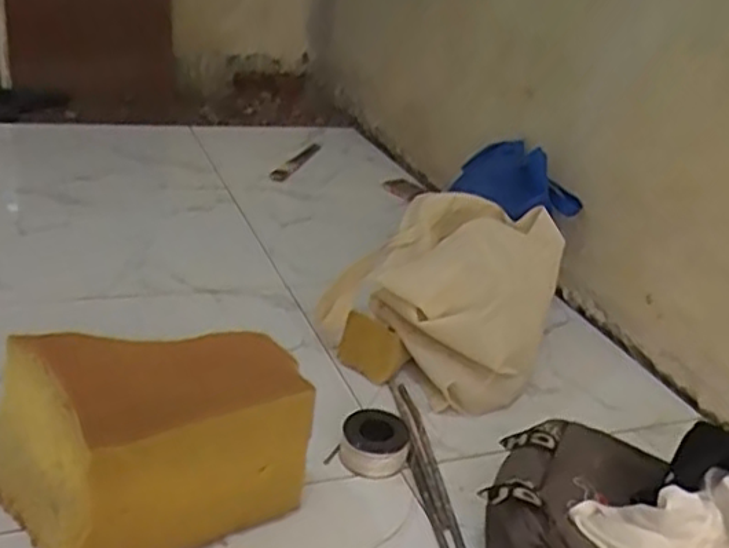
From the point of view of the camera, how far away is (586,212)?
1332mm

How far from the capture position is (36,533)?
2.511 ft

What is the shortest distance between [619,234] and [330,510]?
708 millimetres

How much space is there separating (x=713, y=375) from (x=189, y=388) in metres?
0.767

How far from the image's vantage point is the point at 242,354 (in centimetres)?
82.7

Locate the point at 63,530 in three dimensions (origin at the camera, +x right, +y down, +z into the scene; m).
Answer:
(-0.284, 0.242, 0.728)

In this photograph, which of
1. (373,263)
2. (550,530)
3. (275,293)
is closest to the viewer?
(550,530)

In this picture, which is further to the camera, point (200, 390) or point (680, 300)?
point (680, 300)

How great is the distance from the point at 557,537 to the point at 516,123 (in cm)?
91.6

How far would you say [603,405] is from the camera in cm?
115.8

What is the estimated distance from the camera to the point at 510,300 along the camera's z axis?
106.0 cm

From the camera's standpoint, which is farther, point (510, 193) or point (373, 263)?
point (510, 193)

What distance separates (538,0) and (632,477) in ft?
2.916

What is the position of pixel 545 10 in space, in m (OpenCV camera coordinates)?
(0.326, -0.474, 1.388)

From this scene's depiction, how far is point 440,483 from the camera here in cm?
92.8

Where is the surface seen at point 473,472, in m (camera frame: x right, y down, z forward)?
(0.136, 0.247, 0.960)

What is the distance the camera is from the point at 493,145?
1.481m

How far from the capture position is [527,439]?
90.5cm

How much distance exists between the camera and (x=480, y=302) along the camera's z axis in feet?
3.439

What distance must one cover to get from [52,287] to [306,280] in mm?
430

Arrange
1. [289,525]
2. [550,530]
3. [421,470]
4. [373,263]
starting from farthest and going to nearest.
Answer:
1. [373,263]
2. [421,470]
3. [289,525]
4. [550,530]

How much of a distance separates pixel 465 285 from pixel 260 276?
37.4 cm

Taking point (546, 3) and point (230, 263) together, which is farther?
point (546, 3)
